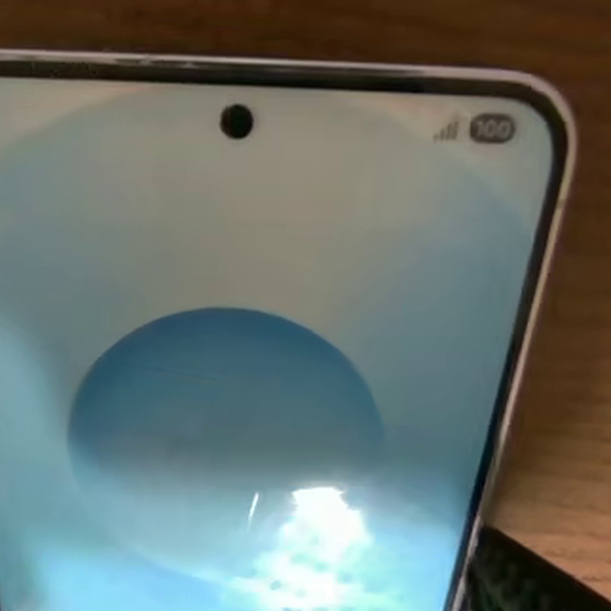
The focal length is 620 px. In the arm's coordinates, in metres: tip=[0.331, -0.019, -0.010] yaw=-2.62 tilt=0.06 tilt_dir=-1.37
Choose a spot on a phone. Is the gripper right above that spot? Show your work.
Phone: pixel (238, 236)
Spot straight below the gripper: (226, 559)
Gap right in the picture ≈ 0.000 m
Gap up in the picture ≈ 0.053 m
Picture right, in the arm's axes = (cos(yaw), sin(yaw)) = (cos(-2.62), sin(-2.62)) = (-0.867, -0.498)
Picture up, in the arm's axes = (-sin(yaw), cos(yaw)) = (0.498, -0.867)
Move = gap right × picture right + gap up × picture up = 0.000 × (-0.867, -0.498) + 0.053 × (0.498, -0.867) = (0.026, -0.046) m
Target = tip + move = (0.331, -0.019) + (0.026, -0.046) = (0.357, -0.065) m
Distance to move = √(0.026² + (-0.046)²) = 0.053 m
Lined up (within 0.02 m)? 0.053 ≥ 0.02, so no
